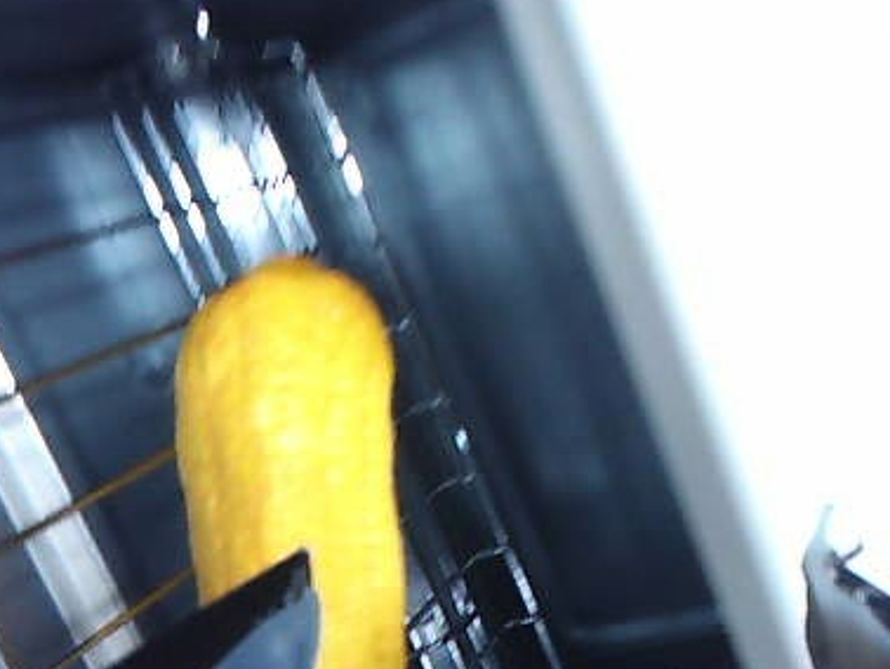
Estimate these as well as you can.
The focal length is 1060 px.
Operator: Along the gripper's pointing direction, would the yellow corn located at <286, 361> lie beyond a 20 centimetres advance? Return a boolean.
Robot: false
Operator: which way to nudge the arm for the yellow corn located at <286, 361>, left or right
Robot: With respect to the fingers, the yellow corn located at <286, 361> is located on the left.
